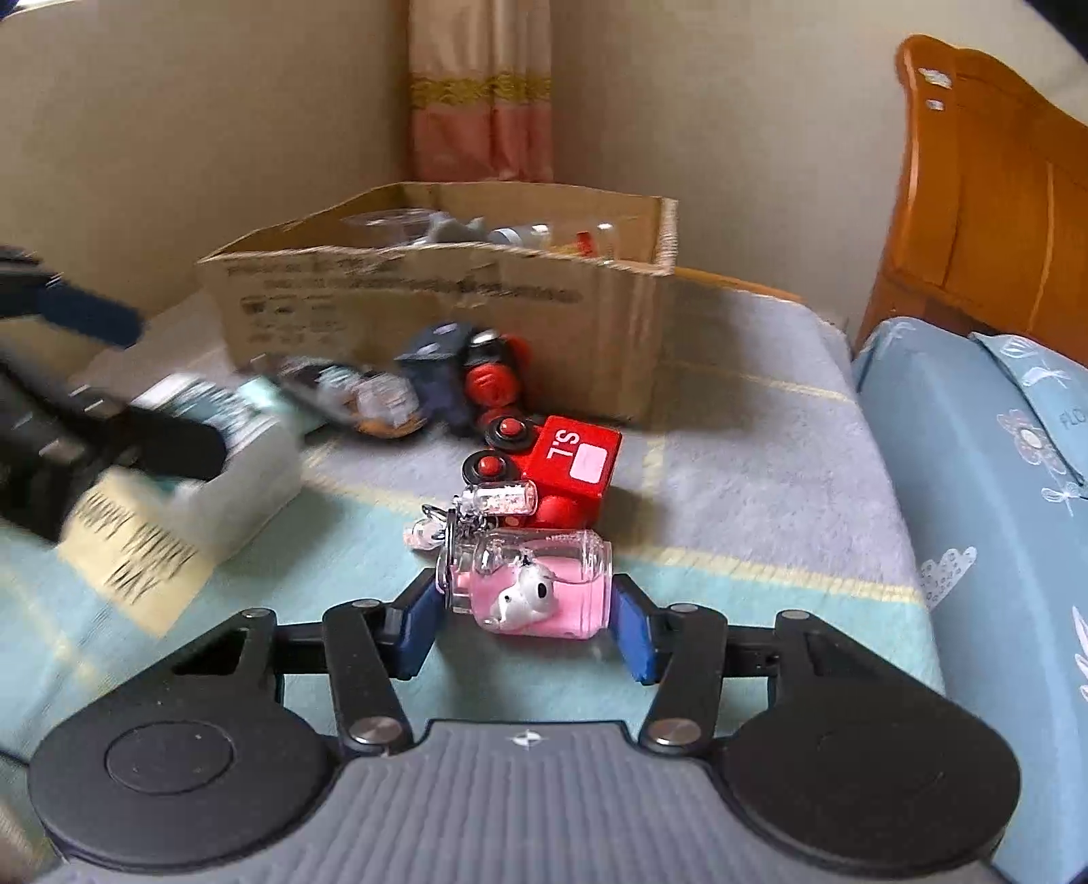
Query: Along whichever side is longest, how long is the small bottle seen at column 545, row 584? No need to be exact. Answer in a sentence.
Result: The real-world length of the small bottle seen at column 545, row 584 comes to approximately 0.04 m.
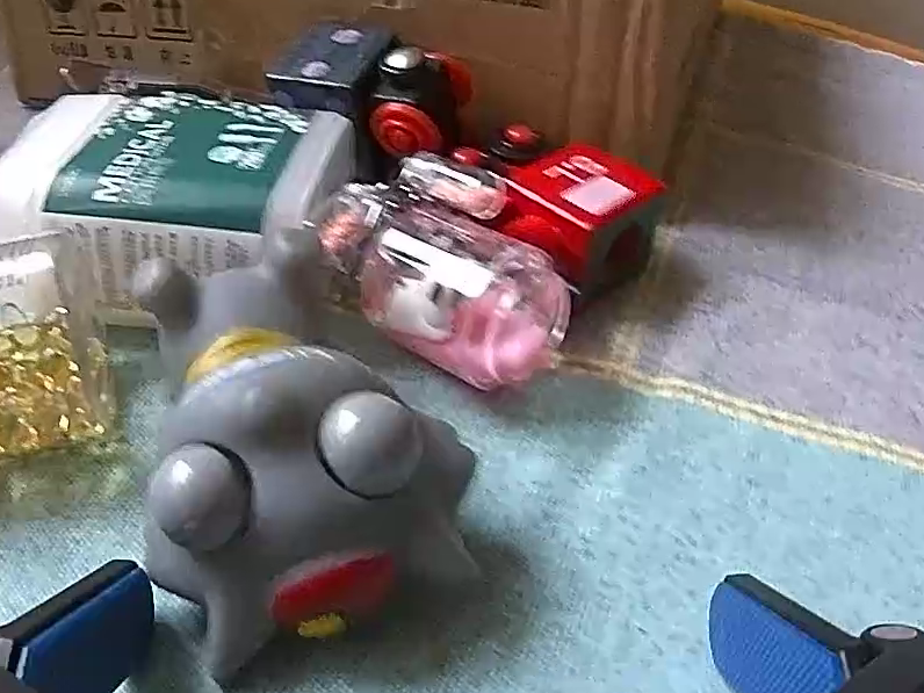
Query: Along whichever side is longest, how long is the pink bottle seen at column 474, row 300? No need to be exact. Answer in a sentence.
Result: The real-world length of the pink bottle seen at column 474, row 300 comes to approximately 0.06 m.
